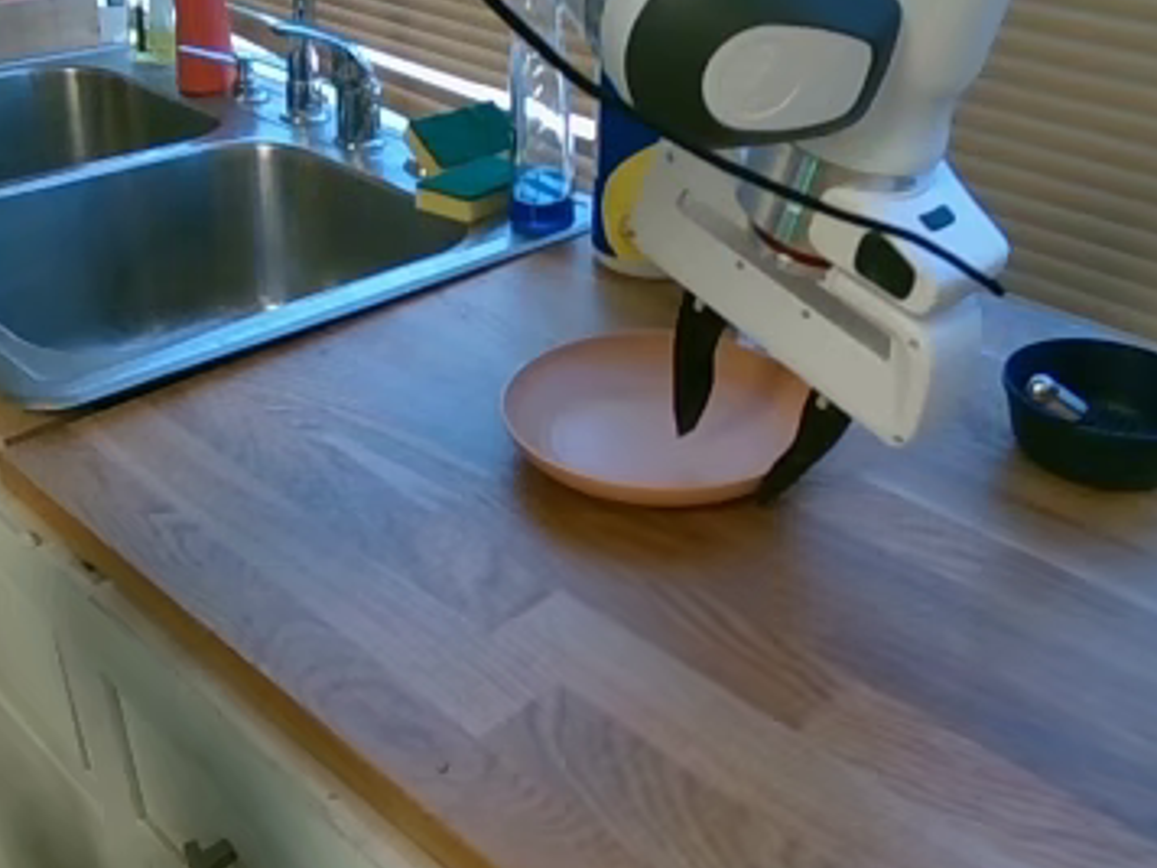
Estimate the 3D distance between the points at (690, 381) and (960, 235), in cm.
18.9
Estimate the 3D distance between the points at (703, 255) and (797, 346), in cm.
7.1
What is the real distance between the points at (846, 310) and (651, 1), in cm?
19.5
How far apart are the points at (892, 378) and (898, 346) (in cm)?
1.7
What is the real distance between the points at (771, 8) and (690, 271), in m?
0.219
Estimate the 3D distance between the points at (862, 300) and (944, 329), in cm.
3.8
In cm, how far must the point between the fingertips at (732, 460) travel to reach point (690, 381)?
5.2
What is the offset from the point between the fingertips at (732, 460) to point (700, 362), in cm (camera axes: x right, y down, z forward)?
-2.1, -5.3, -2.7
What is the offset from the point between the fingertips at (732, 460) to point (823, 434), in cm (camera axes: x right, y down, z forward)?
3.6, -1.3, -7.7
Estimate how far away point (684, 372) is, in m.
0.711
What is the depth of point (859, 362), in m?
0.604
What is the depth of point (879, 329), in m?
0.591
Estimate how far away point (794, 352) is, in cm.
63.3
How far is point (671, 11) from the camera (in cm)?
46.2
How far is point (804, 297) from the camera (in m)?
0.616
